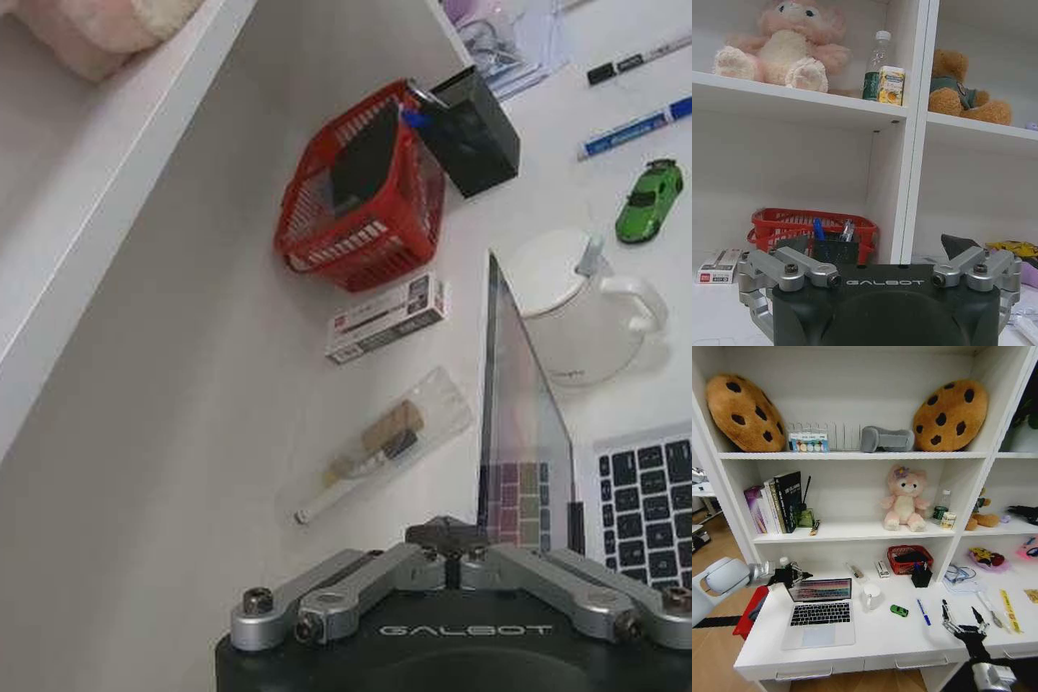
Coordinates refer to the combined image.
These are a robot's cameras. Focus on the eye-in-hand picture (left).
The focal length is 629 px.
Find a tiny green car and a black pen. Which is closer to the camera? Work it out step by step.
Tiny green car: at (646, 200), depth ≈ 54.5 cm
Black pen: at (653, 48), depth ≈ 69.9 cm
Comparison: 54.5 < 69.9
Answer: tiny green car
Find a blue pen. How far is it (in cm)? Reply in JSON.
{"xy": [646, 123], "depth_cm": 62.3}
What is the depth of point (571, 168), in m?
0.668
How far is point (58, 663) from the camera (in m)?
0.436
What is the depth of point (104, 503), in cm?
49.4
